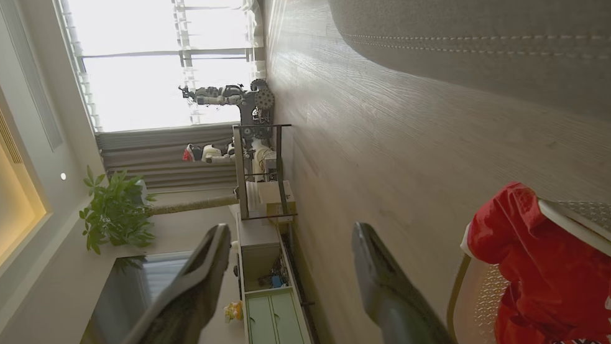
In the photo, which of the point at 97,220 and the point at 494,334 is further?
the point at 97,220

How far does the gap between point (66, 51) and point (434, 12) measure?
14.555ft

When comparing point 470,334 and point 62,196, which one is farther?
point 62,196

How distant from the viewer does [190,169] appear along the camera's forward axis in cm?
405.9

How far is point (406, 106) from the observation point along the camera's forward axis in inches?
34.01

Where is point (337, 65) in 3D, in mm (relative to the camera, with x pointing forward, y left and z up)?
(1364, -137, 460)

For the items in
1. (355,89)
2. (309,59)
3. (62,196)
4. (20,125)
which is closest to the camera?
(355,89)

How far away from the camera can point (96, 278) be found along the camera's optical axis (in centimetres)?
286.2

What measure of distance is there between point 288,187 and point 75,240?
261.0 cm

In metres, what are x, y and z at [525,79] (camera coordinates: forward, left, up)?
(0.167, -0.114, 0.048)

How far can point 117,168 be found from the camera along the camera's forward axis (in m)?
3.99

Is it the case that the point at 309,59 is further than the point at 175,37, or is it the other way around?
the point at 175,37

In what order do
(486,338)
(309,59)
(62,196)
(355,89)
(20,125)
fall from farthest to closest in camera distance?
(62,196)
(20,125)
(309,59)
(355,89)
(486,338)

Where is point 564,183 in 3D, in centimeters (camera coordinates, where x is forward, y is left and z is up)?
(46.4, -37.6, -1.7)

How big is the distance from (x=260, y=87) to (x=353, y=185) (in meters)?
2.54

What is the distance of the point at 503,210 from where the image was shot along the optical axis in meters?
0.39

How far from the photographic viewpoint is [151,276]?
2804mm

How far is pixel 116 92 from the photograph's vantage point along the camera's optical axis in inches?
148.77

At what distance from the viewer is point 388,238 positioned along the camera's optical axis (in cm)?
103.6

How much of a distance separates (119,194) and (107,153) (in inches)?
32.94

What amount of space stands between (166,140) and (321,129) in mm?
2927

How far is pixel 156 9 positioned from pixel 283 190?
2649 millimetres

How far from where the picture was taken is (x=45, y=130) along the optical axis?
336.4 cm
